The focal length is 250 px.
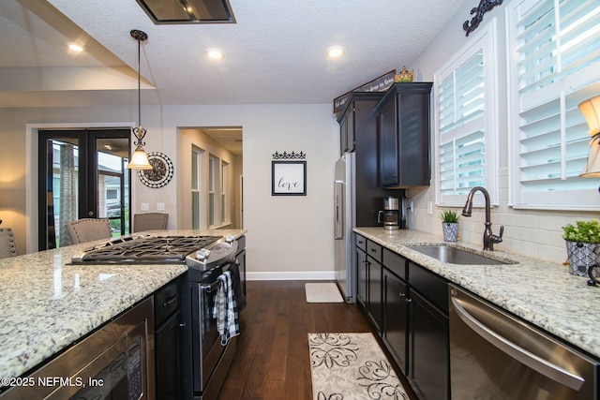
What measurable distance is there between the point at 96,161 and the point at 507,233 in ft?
16.7

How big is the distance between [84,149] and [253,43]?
332 centimetres

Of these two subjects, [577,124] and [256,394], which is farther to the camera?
[256,394]

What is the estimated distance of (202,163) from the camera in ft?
17.0

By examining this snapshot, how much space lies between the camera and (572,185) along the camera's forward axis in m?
1.16

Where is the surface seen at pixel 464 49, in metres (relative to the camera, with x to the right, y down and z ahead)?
(1.23, -1.13, 1.91)

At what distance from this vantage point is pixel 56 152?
3.99m

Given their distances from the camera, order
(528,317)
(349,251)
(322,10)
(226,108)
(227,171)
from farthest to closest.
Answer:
1. (227,171)
2. (226,108)
3. (349,251)
4. (322,10)
5. (528,317)

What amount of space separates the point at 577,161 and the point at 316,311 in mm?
2387

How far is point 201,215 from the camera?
5.04 meters

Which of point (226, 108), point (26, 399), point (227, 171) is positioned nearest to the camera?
point (26, 399)

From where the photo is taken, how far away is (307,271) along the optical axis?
3926 mm

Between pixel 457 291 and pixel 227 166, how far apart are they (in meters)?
6.75

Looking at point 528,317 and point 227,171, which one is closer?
point 528,317

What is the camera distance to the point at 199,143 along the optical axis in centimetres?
492

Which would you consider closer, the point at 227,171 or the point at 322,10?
the point at 322,10

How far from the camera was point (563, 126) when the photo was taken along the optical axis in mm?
1163

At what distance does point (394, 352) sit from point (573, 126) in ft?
5.27

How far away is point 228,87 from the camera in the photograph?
3.35 meters

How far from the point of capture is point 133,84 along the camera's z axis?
3.30 meters

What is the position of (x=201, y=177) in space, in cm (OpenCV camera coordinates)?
(-199, -45, 512)

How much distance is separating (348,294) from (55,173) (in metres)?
4.72

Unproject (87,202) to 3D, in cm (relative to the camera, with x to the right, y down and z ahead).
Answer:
(-324, 4, 389)
